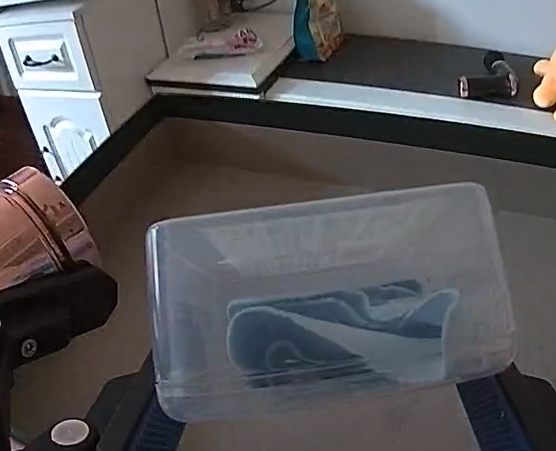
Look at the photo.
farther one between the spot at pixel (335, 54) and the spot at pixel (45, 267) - The spot at pixel (335, 54)
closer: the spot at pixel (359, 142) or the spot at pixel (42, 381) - The spot at pixel (42, 381)
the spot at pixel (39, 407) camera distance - 9.0 inches
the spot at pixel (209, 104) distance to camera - 13.0 inches
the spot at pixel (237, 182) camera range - 13.5 inches
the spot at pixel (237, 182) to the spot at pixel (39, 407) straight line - 7.4 inches
